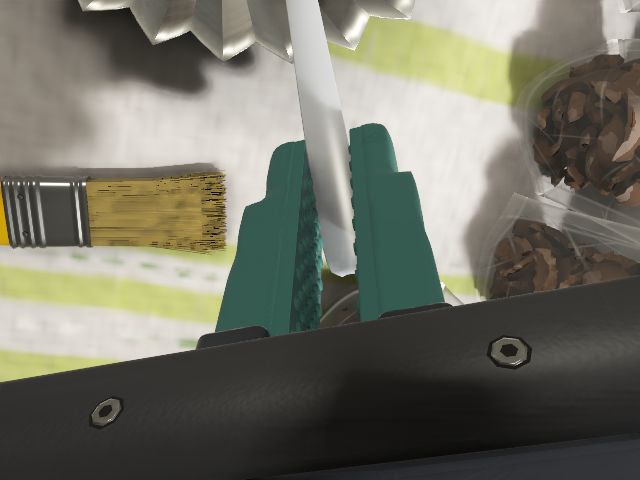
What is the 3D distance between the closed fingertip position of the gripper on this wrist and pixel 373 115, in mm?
69

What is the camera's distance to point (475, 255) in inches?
9.59

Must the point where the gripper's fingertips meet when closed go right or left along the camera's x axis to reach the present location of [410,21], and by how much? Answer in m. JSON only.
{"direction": "right", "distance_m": 0.031}

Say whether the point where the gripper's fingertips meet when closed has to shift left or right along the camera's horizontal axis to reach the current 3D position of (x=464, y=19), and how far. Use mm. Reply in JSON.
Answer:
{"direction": "right", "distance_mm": 53}

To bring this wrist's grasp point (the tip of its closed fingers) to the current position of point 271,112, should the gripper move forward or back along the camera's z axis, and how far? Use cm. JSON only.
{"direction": "forward", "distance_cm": 5.2}

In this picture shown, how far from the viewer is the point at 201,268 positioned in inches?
8.61

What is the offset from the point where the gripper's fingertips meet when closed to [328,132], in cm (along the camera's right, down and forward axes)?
(-0.2, -0.6, -1.2)

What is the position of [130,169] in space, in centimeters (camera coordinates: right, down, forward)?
(-7.3, -2.7, 19.9)

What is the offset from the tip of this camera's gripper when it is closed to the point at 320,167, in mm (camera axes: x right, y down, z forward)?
(-4, 3, -13)

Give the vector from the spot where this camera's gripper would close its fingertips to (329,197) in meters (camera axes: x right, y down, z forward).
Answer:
(-0.002, 0.011, -0.014)

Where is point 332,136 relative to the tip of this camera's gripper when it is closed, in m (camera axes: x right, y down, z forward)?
(-0.001, -0.005, -0.012)

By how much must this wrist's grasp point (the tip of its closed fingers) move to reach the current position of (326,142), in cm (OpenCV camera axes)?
(-0.3, -0.4, -1.2)

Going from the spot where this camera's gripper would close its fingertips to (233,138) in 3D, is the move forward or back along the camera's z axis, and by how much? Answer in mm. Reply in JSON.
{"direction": "forward", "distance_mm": 52}

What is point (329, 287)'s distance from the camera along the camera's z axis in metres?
0.23

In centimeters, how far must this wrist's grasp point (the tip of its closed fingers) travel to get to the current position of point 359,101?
6.7

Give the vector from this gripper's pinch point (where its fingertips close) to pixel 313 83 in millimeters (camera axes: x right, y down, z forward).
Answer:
(-6, -20, -10)

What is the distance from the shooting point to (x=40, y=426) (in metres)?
0.07

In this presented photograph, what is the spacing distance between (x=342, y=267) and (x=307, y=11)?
7.2 cm
